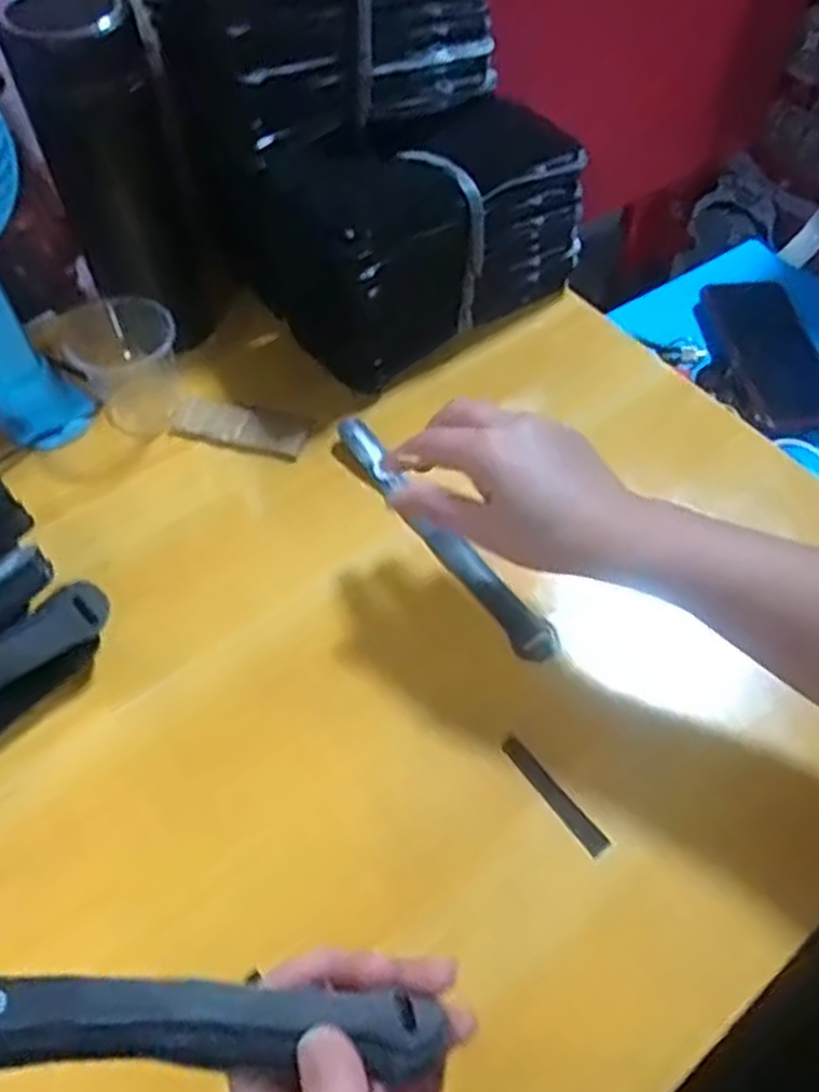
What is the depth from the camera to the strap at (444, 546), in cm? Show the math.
Edges: (337, 425), (550, 659)
True size across the view ≈ 19.2 cm
Apparent size = sqrt((550 - 337)^2 + (659 - 425)^2) = 316 px
Focal length ≈ 850 px
Depth = focal length * true size / apparent size = 850 * 19.2 / 316 = 51.6 cm
